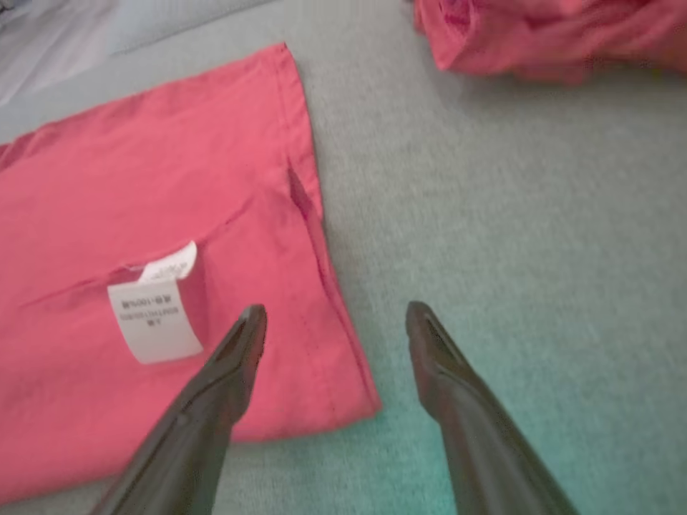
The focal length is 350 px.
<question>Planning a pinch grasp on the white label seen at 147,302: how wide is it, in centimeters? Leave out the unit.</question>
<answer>2.5</answer>
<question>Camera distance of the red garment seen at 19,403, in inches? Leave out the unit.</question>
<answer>5.7</answer>
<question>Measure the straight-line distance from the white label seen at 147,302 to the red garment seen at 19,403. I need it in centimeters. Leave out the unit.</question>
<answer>8.3</answer>
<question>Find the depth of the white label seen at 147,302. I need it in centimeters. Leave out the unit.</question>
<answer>12.4</answer>
